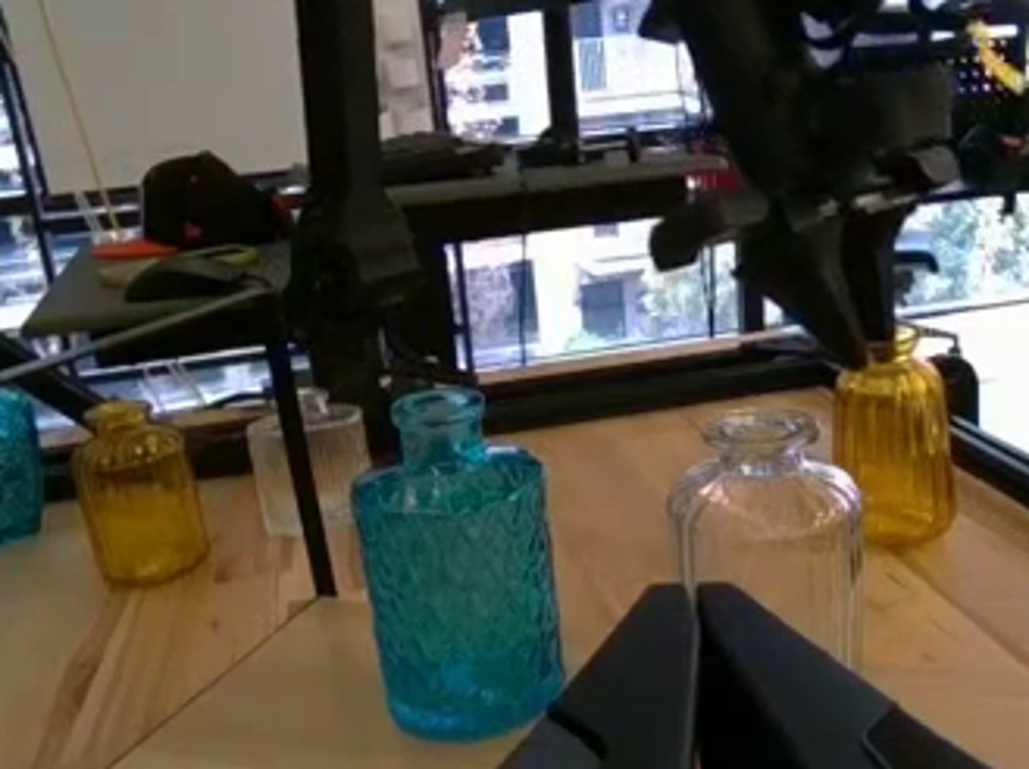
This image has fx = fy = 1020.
If the only one of the blue vase at column 448, row 511 and the small vase at column 129, row 467 left unmoved is the one nearest the lens, is the blue vase at column 448, row 511 left unmoved? -> Yes.
Of two statements, 'the amber vase at column 896, row 454 is left of the centre' and 'the amber vase at column 896, row 454 is right of the centre', which is false, the second or the first? -> The first.
If a sheet slid horizontally across the camera's lens and covered the blue vase at column 448, row 511 before the amber vase at column 896, row 454, which side did it come in from, left or right? -> Left.
To get the small vase at column 129, row 467 sliding away from the blue vase at column 448, row 511, which side of it do I hit, right or left, camera view? -> Right.
Imagine wiping the image blank with a sideways stroke beginning at the right border. Does the small vase at column 129, row 467 vanish ahead of the centre point? -> No.
